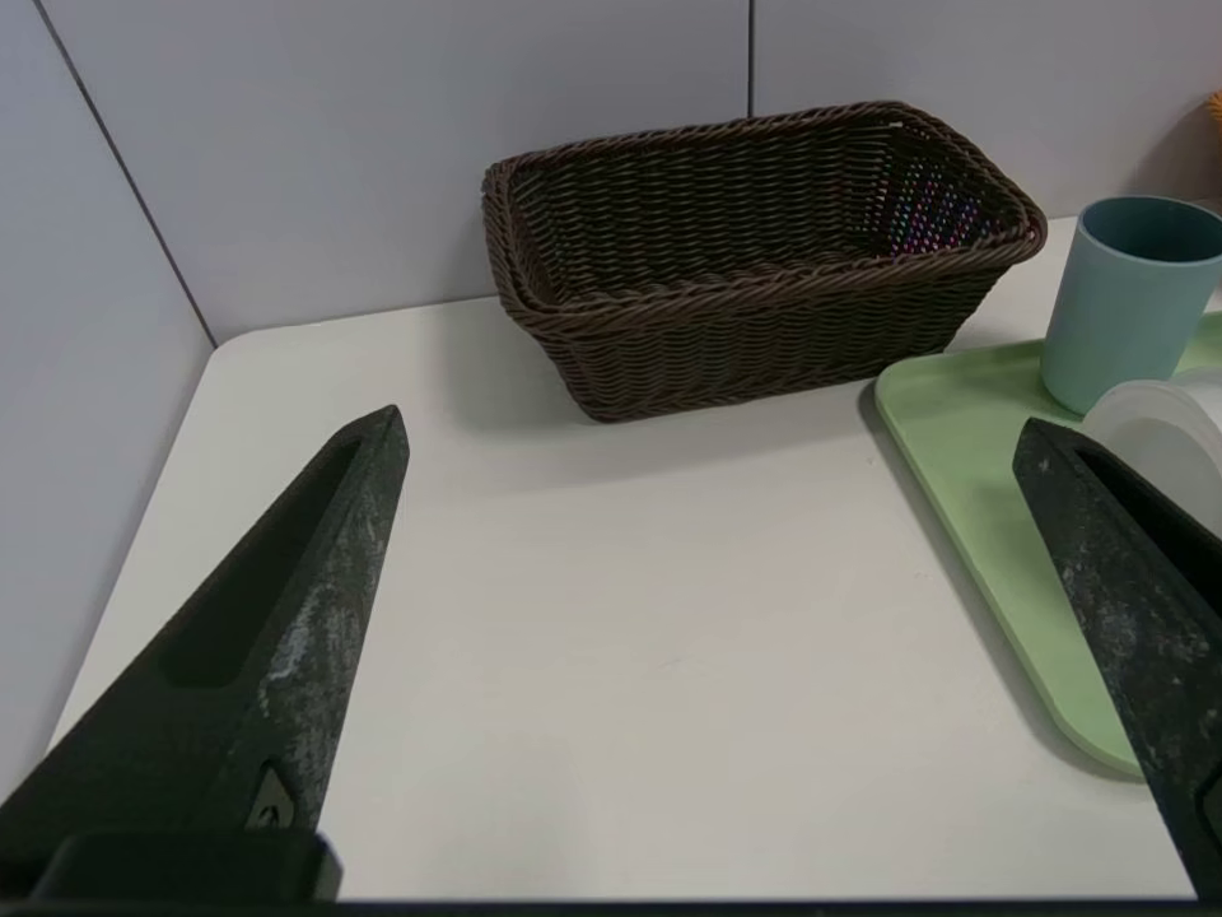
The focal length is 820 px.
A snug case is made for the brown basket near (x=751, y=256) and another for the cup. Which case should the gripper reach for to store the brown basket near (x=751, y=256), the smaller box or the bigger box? the bigger box
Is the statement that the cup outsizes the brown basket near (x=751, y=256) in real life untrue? yes
